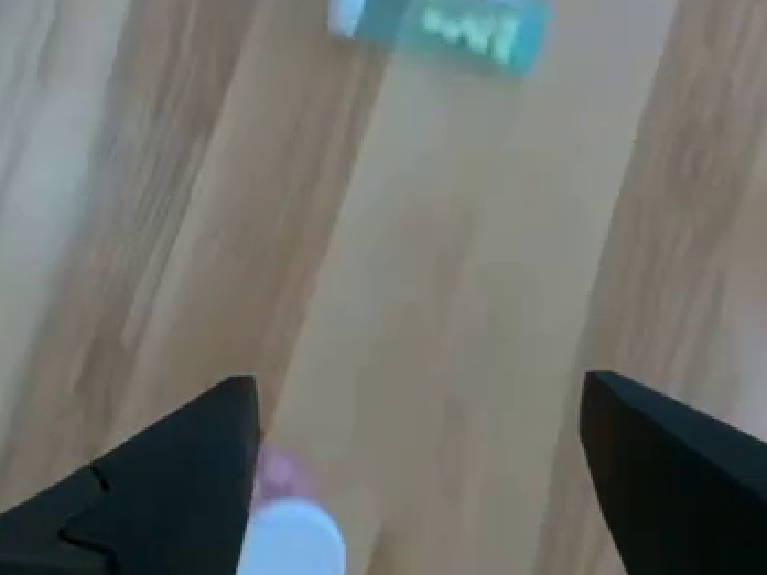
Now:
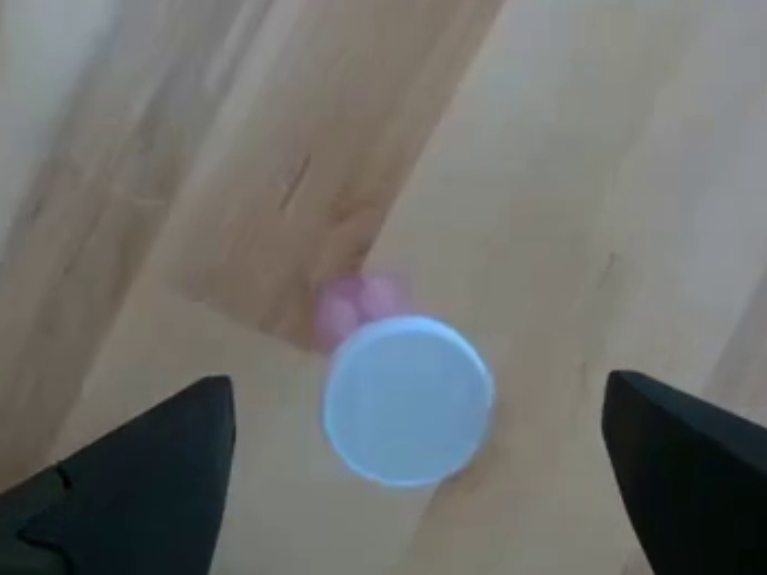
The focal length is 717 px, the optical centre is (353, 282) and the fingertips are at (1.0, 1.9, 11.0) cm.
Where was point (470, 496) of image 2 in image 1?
out of view
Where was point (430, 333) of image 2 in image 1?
[308, 519]
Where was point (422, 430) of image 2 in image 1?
out of view
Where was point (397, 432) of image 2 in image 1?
out of view
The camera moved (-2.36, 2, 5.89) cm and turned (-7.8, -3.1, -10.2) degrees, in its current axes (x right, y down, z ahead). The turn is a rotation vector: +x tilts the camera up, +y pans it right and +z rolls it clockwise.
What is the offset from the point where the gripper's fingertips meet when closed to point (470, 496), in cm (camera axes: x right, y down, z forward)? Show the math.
Match in image 1: out of view, so can't triangulate
Estimated depth ~ 17.9 cm
Right of the camera = (x - centre x) * depth / focal length = (470 - 353) * 17.9 / 717 = 2.9 cm
Down from the camera = (y - centre y) * depth / focal length = (496 - 282) * 17.9 / 717 = 5.3 cm
Offset = (right, down, depth) - fingertips = (2.9, 5.3, 17.9) - (1.0, 1.9, 11.0) = (1.9, 3.4, 6.9) cm
Between the fingers? no
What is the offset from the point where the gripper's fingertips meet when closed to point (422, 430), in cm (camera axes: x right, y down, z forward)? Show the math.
Match in image 1: out of view, so can't triangulate
Estimated depth ~ 10.7 cm
Right of the camera = (x - centre x) * depth / focal length = (422 - 353) * 10.7 / 717 = 1.0 cm
Down from the camera = (y - centre y) * depth / focal length = (430 - 282) * 10.7 / 717 = 2.2 cm
Offset = (right, down, depth) - fingertips = (1.0, 2.2, 10.7) - (1.0, 1.9, 11.0) = (0.0, 0.3, -0.3) cm
Between the fingers? yes
